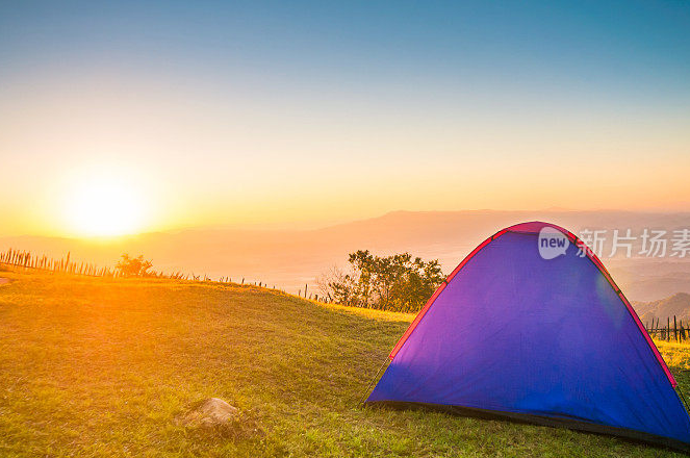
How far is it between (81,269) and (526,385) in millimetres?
26836

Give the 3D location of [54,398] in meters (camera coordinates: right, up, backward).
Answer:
(-4.85, -2.85, -7.08)

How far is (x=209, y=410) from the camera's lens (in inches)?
265

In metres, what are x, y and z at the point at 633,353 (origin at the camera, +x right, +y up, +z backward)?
(5.17, -2.24, -7.41)

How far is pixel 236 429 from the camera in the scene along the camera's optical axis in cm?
660

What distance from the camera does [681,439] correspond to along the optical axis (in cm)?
680

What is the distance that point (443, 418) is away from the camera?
7843 mm

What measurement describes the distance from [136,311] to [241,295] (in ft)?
16.7

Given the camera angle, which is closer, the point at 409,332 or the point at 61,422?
the point at 61,422

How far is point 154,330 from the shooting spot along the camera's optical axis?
11.6m

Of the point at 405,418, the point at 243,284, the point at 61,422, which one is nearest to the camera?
the point at 61,422

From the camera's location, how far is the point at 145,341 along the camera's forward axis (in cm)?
1064

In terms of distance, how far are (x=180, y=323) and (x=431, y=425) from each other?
8228 millimetres

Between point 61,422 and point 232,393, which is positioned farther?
point 232,393

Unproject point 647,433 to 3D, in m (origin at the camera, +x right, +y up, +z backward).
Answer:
(5.19, -3.51, -7.02)

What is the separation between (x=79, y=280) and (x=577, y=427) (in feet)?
62.9

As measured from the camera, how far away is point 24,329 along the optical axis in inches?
406

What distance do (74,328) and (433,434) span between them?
9.29 metres

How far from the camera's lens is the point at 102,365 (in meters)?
8.83

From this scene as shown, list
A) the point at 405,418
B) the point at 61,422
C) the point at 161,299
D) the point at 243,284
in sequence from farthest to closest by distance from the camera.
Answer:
1. the point at 243,284
2. the point at 161,299
3. the point at 405,418
4. the point at 61,422

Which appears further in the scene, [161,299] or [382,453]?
[161,299]

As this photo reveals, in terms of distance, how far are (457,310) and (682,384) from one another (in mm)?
6746

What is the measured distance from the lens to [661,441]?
6928mm
